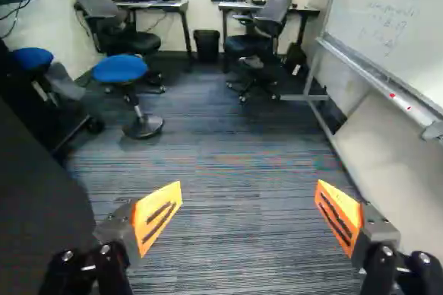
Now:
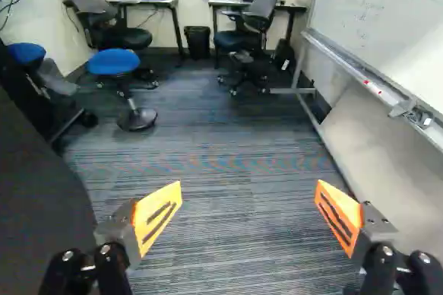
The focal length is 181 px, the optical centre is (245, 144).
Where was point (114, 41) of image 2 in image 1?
[122, 46]
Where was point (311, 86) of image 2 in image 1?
[324, 93]
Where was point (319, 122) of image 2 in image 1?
[333, 133]
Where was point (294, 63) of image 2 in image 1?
[306, 68]
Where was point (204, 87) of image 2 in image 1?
[212, 92]
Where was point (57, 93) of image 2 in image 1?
[66, 98]
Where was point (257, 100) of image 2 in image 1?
[267, 107]
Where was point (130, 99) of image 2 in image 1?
[136, 106]
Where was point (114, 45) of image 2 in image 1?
[121, 50]
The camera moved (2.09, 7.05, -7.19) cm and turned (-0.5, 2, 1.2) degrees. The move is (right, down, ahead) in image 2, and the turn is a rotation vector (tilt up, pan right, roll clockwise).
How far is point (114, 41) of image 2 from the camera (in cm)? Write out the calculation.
Same point in image 1: (122, 46)
Lens distortion: small
Corrected for the turn = (122, 46) rotated by (0.5, -2, -1.2) degrees = (110, 44)
Parallax in x = 110 - 114 = -4 px, too small to triangulate
Estimated depth: about 166.6 cm
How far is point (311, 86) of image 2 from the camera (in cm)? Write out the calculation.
Same point in image 1: (324, 93)
Lens distortion: small
Corrected for the turn = (324, 93) rotated by (0.5, -2, -1.2) degrees = (316, 90)
Parallax in x = 316 - 311 = 5 px, too small to triangulate
Estimated depth: about 216.3 cm
